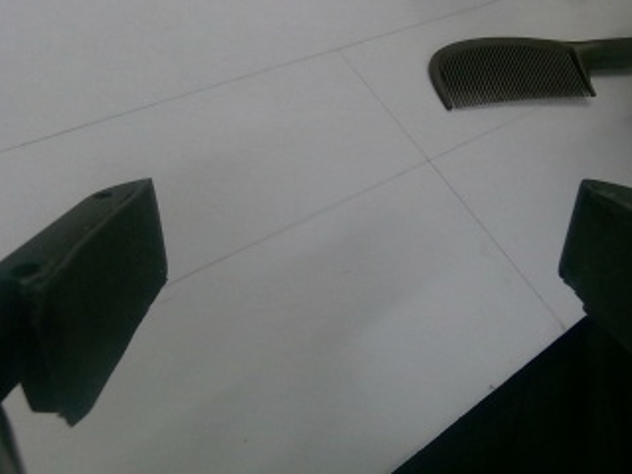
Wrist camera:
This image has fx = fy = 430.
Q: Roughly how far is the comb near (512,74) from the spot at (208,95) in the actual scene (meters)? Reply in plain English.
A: Going straight from the comb near (512,74) to the spot at (208,95) covers 0.190 metres.
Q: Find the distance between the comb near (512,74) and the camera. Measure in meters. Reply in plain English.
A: The z-distance from the camera to the comb near (512,74) is 0.268 metres.
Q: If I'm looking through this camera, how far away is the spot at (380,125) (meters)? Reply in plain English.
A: Along the camera's viewing axis, the spot at (380,125) is 0.236 metres out.
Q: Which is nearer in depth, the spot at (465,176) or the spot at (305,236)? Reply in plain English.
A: Checking the spot at (465,176) against the spot at (305,236), the one with less depth is the spot at (305,236).
